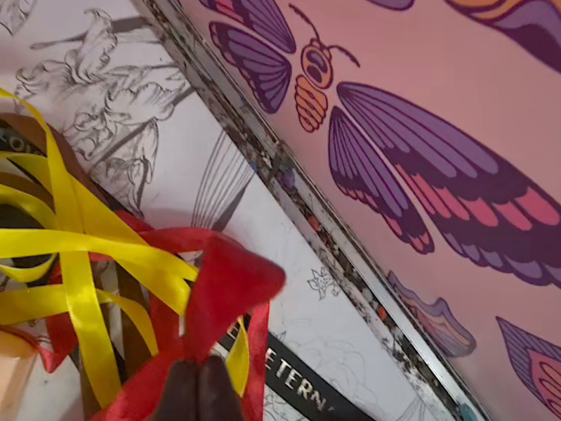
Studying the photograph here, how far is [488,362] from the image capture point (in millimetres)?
364

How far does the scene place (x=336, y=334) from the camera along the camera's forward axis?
1.134ft

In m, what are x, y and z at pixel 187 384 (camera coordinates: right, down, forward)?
(-0.016, 0.026, 0.083)

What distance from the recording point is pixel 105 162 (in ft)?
1.03

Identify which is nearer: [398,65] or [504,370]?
[398,65]

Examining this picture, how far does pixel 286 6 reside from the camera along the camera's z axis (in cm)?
27.1

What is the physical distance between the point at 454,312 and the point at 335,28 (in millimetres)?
201

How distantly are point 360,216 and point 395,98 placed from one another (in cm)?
13.1

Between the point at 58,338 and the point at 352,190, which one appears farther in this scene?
the point at 352,190

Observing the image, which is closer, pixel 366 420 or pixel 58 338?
pixel 58 338

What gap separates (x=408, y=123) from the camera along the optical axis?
259 millimetres

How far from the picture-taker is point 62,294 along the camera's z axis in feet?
0.94

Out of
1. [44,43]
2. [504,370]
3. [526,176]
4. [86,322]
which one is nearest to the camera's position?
[526,176]

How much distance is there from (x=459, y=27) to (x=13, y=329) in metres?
0.28

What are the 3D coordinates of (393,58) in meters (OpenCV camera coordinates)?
(0.054, -0.070, 0.236)

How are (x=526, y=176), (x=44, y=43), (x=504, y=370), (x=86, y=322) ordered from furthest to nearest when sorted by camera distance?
(x=504, y=370) → (x=44, y=43) → (x=86, y=322) → (x=526, y=176)

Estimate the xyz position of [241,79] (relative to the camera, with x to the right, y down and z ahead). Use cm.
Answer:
(-3.3, -10.1, 38.0)

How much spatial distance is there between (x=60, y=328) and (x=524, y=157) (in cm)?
26.4

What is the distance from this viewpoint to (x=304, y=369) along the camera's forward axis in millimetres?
336

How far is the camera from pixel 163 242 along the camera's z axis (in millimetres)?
301

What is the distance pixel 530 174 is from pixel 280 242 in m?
0.16

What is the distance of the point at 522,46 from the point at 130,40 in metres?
0.25

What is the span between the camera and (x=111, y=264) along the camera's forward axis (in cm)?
29.7
